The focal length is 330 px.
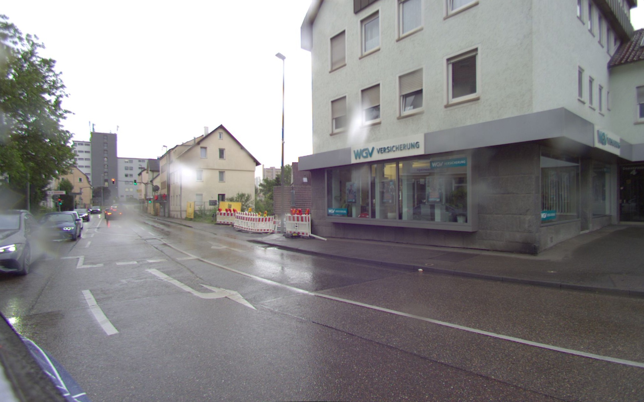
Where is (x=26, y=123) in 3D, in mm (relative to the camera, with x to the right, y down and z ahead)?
(-19912, -5124, 22919)

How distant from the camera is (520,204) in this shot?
354 inches

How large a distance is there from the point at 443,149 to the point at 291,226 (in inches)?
338

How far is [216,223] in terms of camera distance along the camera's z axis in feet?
95.1

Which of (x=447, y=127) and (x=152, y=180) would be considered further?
(x=152, y=180)

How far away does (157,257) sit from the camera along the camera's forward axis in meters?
10.8

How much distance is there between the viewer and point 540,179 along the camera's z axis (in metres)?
8.82

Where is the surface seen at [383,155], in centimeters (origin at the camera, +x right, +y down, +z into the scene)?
(236, -152, 1185)

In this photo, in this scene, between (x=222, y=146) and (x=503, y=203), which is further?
(x=222, y=146)

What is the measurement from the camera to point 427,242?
11.2 metres

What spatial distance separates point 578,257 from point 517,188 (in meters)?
2.12

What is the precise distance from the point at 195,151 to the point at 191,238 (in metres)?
10.5

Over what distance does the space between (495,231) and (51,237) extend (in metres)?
18.9

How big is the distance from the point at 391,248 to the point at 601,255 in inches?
215

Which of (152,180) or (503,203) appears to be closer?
(503,203)

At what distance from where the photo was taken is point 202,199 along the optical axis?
1650 inches

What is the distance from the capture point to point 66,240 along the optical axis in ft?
56.8

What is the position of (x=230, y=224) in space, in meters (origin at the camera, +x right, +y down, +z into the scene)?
(-7.05, 1.93, 27.33)

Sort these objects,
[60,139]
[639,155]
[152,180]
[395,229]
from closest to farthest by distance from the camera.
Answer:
1. [395,229]
2. [639,155]
3. [60,139]
4. [152,180]

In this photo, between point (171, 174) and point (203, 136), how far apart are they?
7925mm

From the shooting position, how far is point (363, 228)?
44.3 ft

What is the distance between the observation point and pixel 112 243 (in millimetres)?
16231

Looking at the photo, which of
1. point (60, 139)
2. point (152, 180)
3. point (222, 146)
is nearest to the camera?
point (60, 139)
